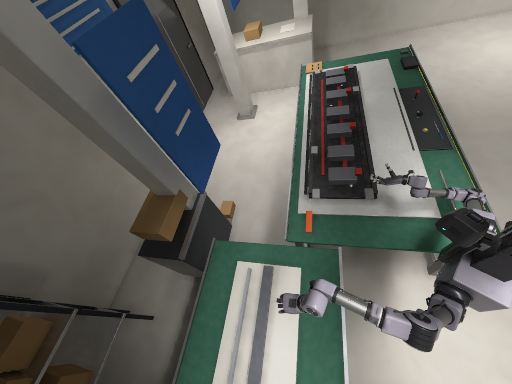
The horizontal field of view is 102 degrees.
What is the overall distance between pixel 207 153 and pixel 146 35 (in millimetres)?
717

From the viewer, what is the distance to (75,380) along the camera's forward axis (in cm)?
165.5

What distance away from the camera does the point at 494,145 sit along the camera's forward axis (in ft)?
8.143

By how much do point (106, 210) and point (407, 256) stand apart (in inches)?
135.62

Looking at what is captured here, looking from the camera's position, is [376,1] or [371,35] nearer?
[376,1]

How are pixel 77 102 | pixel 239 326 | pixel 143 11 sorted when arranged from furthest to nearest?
1. pixel 239 326
2. pixel 77 102
3. pixel 143 11

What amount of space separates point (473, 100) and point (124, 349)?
215.97 inches

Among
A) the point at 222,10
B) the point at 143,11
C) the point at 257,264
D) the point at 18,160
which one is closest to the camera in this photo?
the point at 143,11

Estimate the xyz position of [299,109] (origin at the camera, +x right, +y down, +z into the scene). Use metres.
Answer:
(0.532, -1.008, 2.520)

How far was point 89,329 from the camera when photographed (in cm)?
200.3

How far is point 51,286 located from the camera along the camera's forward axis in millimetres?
2038

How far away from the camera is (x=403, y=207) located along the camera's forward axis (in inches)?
60.99

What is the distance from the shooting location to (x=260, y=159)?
333.5cm

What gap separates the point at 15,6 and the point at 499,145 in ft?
13.925

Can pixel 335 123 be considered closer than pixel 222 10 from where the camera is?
Yes

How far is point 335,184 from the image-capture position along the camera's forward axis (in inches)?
68.89

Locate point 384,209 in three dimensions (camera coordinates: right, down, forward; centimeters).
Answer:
(98.2, 13.4, 157.7)

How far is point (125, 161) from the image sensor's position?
4.922 feet

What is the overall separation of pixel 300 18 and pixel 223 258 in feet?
14.373

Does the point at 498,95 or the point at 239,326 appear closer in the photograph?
the point at 239,326

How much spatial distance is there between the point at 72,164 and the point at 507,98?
216.20 inches

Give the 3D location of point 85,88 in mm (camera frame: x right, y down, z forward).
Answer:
(-933, -566, 1128)

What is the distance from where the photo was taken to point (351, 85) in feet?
7.874
